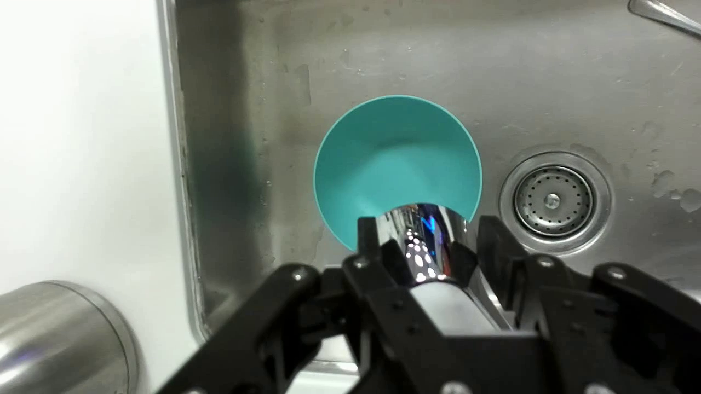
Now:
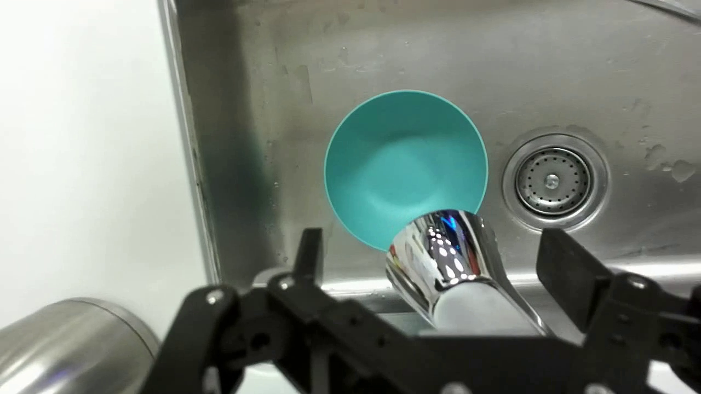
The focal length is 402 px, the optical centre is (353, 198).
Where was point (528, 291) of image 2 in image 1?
hidden
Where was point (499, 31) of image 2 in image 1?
[506, 42]
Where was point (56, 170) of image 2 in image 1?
[45, 152]
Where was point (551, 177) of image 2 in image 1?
[552, 197]
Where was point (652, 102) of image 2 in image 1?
[663, 125]
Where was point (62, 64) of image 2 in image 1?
[59, 47]
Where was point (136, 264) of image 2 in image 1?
[115, 252]
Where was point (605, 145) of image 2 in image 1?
[610, 167]
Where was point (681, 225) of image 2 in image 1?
[687, 257]
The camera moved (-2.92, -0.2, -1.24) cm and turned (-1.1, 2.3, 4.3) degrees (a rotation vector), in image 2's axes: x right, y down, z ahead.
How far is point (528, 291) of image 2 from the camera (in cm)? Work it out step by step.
Match in image 1: hidden, so can't triangulate
Depth ≈ 46.2 cm
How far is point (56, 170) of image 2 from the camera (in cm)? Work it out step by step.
Match in image 1: (45, 152)
Lens distortion: small
Without the rotation = (45, 152) rotated by (1.1, -2.3, -4.3) degrees = (15, 167)
Disparity in x = 15 - 56 = -41 px
Pixels from centre = 15 - 353 = -338 px
Depth = (focal length · move right - pixels from centre · move ahead) / disparity = (402 · (-2.92) - (-338) · (-1.24)) / (-41) = (-1173.84 - 419.12) / (-41) = -1592.96 / (-41) = 38.9 cm
